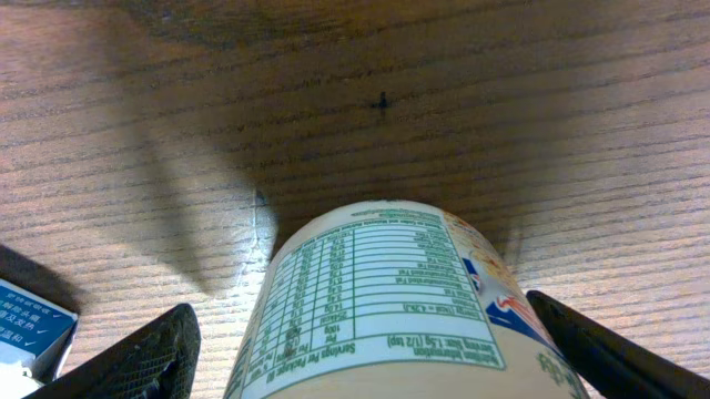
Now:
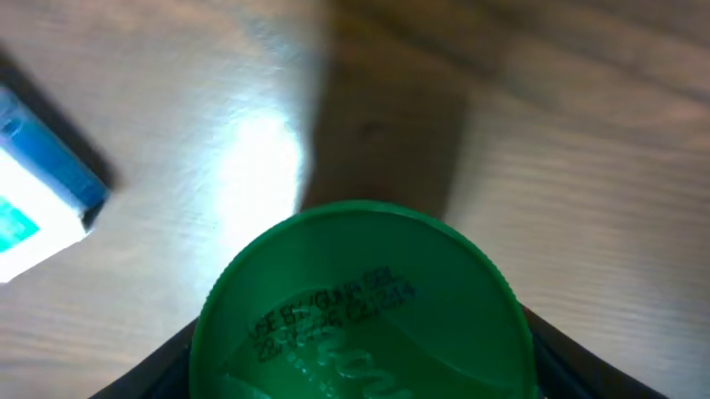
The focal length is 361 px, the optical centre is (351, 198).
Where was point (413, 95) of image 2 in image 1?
[428, 28]
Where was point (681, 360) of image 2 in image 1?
out of view
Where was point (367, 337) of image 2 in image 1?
moved
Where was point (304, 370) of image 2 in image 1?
out of view
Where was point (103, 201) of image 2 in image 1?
[69, 331]
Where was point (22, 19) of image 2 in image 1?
out of view
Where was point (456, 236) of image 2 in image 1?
moved
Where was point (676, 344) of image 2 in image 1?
out of view
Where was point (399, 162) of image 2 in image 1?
[444, 142]
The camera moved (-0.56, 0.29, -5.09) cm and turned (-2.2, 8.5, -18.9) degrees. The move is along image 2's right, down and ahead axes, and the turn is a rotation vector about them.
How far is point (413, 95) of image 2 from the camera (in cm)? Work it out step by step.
Match in image 1: (428, 28)
Lens distortion: small
With the camera's turn undone = (428, 28) rotated by (2.2, -8.5, 18.9) degrees = (427, 42)
Parallax in y = 42 − 95 = -53 px
Pixels from centre = 42 − 198 = -156 px
Depth = (focal length × move down − pixels from centre × move ahead) / parallax = (361 × 0.29 − (-156) × (-5.09)) / (-53) = (104.69 − 794.04) / (-53) = -689.35 / (-53) = 13.0 cm
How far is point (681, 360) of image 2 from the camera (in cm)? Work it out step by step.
Match in image 1: out of view, so can't triangulate
Estimated depth ≈ 19.1 cm
